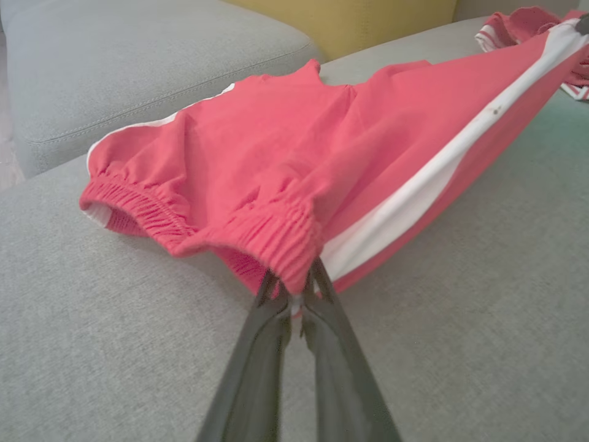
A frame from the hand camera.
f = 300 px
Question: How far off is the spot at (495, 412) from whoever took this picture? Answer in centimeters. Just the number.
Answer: 12.9

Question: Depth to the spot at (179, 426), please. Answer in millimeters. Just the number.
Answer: 130

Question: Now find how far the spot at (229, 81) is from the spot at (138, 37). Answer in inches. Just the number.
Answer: 8.5

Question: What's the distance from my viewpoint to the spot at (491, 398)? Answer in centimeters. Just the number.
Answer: 13.2

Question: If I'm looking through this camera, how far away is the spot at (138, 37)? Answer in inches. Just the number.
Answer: 21.9

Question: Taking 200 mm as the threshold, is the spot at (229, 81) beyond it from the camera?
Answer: Yes.

